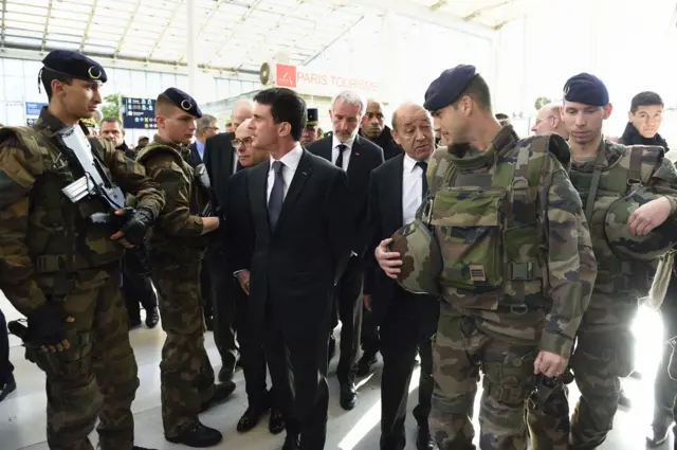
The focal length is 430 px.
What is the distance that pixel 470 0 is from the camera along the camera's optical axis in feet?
54.5

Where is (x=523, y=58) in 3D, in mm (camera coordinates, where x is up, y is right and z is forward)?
(6582, 7316, 17141)

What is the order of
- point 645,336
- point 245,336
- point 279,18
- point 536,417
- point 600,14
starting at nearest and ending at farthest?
point 536,417
point 245,336
point 645,336
point 600,14
point 279,18

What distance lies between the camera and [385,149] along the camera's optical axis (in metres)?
3.45

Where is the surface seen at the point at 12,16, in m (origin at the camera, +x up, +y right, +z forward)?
(7.69, -12.04, 15.96)

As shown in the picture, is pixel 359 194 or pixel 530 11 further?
pixel 530 11

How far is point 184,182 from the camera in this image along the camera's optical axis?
226 centimetres

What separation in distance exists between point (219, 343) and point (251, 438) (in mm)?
884

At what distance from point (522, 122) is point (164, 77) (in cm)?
1690

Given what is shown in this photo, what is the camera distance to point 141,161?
7.30ft

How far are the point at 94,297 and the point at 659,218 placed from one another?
2267 mm

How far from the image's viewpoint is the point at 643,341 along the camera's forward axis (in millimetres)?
3629

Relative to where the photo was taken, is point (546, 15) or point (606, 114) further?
point (546, 15)

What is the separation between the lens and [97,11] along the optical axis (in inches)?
650

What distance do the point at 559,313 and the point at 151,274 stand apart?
1.92 metres

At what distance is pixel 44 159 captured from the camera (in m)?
1.67

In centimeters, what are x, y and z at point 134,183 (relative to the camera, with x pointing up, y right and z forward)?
(20, -98, 209)

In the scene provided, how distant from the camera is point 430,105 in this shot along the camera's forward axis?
4.97ft

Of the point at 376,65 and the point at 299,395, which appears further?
the point at 376,65

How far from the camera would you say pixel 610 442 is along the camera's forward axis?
2363 mm

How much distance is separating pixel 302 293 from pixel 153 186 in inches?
35.4

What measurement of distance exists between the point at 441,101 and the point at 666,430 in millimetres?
2277

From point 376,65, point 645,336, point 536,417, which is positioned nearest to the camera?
point 536,417
